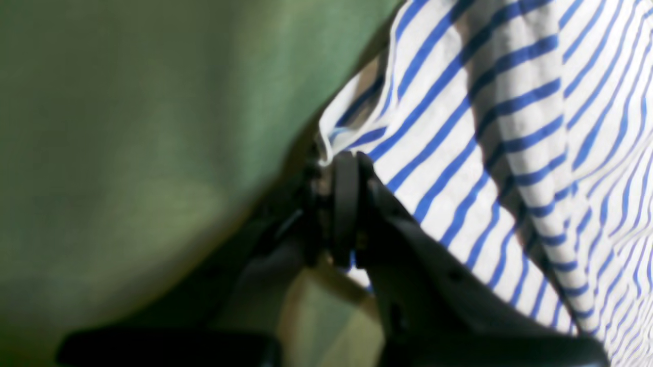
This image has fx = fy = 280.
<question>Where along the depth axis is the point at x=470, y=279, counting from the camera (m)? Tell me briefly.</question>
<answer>0.062 m, roughly.</answer>
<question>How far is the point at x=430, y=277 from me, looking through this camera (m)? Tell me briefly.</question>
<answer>0.061 m from the camera.</answer>
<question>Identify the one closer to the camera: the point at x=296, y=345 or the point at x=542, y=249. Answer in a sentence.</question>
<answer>The point at x=296, y=345 is closer.</answer>
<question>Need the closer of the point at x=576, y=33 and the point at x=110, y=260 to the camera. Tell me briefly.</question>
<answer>Closer: the point at x=110, y=260</answer>
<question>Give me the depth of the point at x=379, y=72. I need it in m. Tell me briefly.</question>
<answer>0.133 m.</answer>
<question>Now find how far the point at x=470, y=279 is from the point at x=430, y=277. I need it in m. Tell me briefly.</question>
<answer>Estimated: 0.009 m.</answer>
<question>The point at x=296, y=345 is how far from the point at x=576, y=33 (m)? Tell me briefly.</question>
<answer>Somewhere around 0.245 m.</answer>
